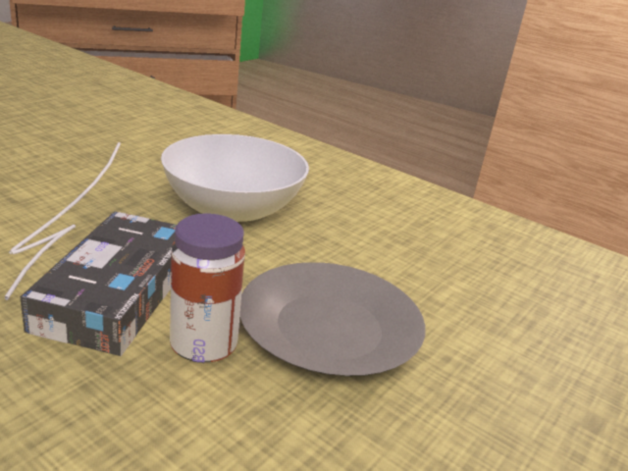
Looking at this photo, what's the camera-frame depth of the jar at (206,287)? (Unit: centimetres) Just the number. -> 51.6
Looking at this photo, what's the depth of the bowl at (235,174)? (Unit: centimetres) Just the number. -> 88.6
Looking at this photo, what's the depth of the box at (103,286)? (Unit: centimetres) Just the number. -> 57.4
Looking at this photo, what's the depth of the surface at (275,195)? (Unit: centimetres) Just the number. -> 75.0
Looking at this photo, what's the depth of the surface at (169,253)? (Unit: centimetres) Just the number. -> 63.8
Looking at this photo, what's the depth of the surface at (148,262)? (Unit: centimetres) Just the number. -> 61.9
